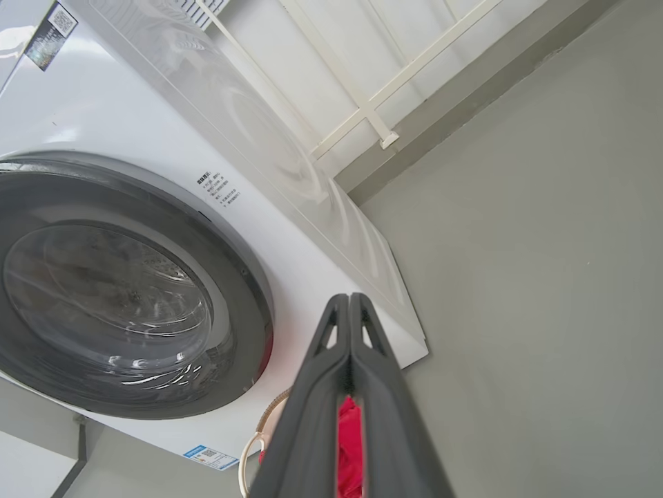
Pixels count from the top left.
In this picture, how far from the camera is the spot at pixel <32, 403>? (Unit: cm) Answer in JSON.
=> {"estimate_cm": 169.6}
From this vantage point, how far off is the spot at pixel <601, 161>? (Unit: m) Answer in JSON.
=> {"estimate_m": 0.704}
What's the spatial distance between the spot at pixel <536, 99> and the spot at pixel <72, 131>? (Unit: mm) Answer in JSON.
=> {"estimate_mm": 1160}
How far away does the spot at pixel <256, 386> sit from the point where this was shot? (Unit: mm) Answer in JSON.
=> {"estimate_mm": 644}
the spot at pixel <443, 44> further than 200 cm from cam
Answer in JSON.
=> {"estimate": false}
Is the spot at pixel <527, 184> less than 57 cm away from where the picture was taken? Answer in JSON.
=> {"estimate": false}
